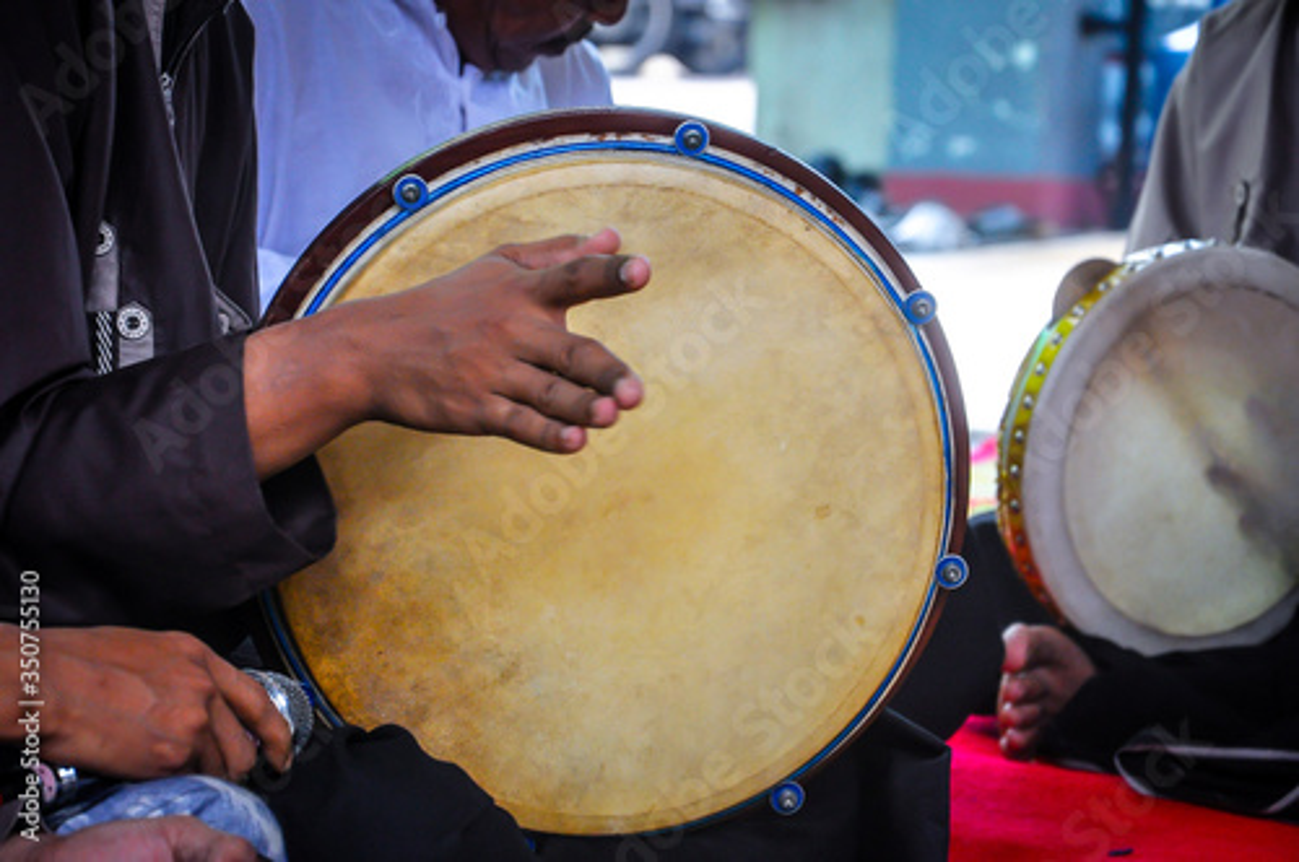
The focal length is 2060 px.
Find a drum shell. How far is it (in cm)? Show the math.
Pixel: (601, 460)
Opposite edges: (611, 829), (627, 112)
Size in the image = sqrt((627 - 611)**2 + (829 - 112)**2) = 717 px
True size ~ 42.6 cm
Distance from the camera = focal length * true size / size in the image = 2060 * 42.6 / 717 = 122.4 cm
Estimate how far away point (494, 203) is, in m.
1.215
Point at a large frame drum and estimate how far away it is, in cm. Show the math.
Pixel: (668, 507)
Opposite edges: (539, 829), (746, 138)
Size in the image = sqrt((746 - 539)**2 + (829 - 138)**2) = 721 px
True size ~ 43.4 cm
Distance from the camera = focal length * true size / size in the image = 2060 * 43.4 / 721 = 124.0 cm
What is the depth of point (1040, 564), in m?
1.661
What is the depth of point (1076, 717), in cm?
176.5
